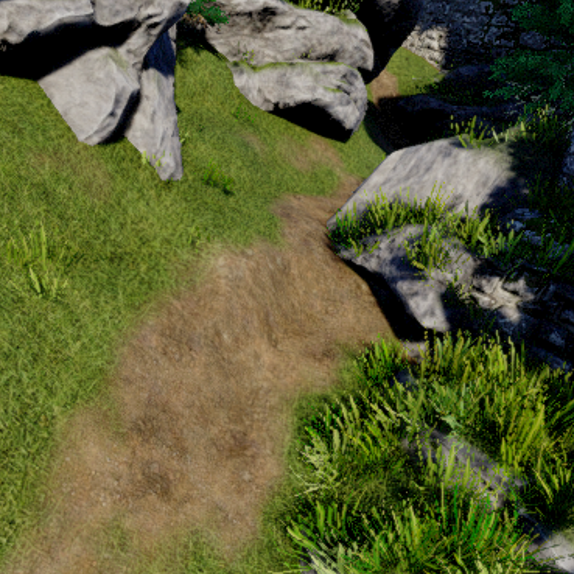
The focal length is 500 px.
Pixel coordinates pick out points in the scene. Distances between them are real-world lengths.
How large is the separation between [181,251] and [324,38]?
830 cm

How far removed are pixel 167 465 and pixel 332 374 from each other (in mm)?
2510

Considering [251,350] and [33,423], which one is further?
[251,350]

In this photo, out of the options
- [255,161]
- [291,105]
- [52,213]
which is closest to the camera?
[52,213]

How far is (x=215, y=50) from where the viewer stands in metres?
11.9

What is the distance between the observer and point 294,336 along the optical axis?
23.9 feet

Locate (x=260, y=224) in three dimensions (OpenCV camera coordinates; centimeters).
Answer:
(-38, -102, 810)

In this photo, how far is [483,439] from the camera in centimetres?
538

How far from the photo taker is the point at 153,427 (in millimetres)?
5418

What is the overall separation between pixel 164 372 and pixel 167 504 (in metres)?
1.35

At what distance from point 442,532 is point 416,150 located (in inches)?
266

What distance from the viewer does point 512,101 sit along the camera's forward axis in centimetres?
1732

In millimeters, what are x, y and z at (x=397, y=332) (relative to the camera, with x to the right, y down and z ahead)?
(1813, 715, 7953)

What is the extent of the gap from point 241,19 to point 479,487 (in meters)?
11.3

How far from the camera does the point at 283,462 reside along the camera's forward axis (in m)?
5.84

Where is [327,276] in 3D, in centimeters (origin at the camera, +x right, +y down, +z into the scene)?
(70, -20, 820)

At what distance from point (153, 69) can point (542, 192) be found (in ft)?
20.4

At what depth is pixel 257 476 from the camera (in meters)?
5.63

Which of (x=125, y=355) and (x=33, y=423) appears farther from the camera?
(x=125, y=355)

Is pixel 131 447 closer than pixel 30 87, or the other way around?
pixel 131 447

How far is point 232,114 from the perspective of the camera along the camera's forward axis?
1095 centimetres

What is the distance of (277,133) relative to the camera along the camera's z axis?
38.8 ft

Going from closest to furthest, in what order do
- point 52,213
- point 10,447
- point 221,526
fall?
point 10,447 → point 221,526 → point 52,213
